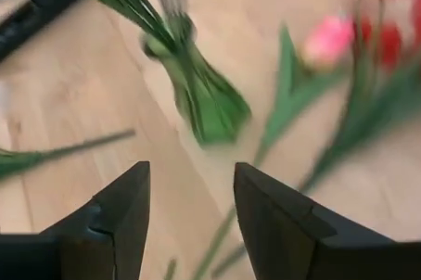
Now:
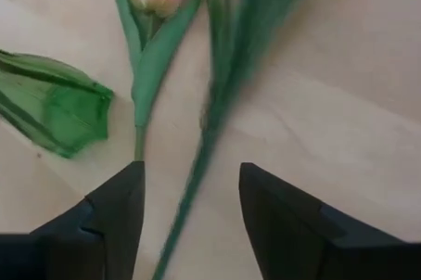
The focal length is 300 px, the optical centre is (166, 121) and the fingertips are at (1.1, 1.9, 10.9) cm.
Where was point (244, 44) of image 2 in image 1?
[373, 119]
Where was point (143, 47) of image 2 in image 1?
[291, 92]
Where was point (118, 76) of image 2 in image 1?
[259, 103]
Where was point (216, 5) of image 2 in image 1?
[360, 81]
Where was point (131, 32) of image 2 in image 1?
[285, 77]
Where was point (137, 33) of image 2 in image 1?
[289, 80]
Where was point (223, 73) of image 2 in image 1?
[346, 130]
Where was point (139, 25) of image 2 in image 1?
[293, 74]
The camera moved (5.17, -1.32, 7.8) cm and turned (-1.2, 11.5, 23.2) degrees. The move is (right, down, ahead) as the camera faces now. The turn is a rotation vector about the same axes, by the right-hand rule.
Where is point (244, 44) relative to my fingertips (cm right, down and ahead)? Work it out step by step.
Same point in image 1: (373, 119)
Lens distortion: small
Without the rotation = (373, 119) rotated by (1.2, -11.5, -23.2) degrees = (279, 51)
Parallax in x = 279 - 244 = 35 px
Pixels from centre = 279 - 166 = 113 px
Depth = (focal length * move right - pixels from centre * move ahead) / parallax = (300 * 5.17 - 113 * 7.8) / 35 = (1551 - 881.4) / 35 = 669.6 / 35 = 19.1 cm
Right of the camera = (x - centre x) * depth / focal length = (244 - 166) * 19.1 / 300 = 5.0 cm
Down from the camera = (y - centre y) * depth / focal length = (44 - 121) * 19.1 / 300 = -4.9 cm
Offset = (right, down, depth) - fingertips = (5.0, -4.9, 19.1) - (1.1, 1.9, 10.9) = (3.9, -6.8, 8.2) cm
If I closed now, would that point be between the fingertips? no
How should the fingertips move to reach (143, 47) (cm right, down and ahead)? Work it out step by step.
Same point in image 1: (291, 92)
Lens distortion: small
Without the rotation = (291, 92) rotated by (1.2, -11.5, -23.2) degrees = (206, 55)
Parallax in x = 206 - 143 = 63 px
Pixels from centre = 206 - 166 = 40 px
Depth = (focal length * move right - pixels from centre * move ahead) / parallax = (300 * 5.17 - 40 * 7.8) / 63 = (1551 - 312) / 63 = 1239 / 63 = 19.7 cm
Right of the camera = (x - centre x) * depth / focal length = (143 - 166) * 19.7 / 300 = -1.5 cm
Down from the camera = (y - centre y) * depth / focal length = (47 - 121) * 19.7 / 300 = -4.9 cm
Offset = (right, down, depth) - fingertips = (-1.5, -4.9, 19.7) - (1.1, 1.9, 10.9) = (-2.6, -6.8, 8.8) cm
If I closed now, would that point be between the fingertips? no
